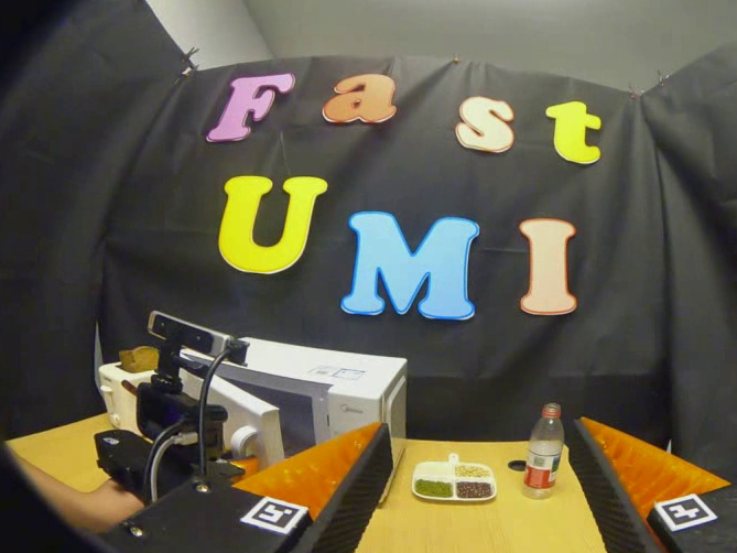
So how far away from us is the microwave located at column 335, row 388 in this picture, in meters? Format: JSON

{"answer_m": 0.497}

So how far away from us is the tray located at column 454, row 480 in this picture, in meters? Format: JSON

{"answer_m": 0.524}

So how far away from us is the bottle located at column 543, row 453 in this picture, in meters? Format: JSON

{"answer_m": 0.459}

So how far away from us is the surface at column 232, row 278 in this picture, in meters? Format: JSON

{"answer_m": 0.990}

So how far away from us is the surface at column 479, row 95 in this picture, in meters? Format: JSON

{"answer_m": 0.978}

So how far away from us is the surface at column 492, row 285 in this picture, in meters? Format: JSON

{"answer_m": 0.860}

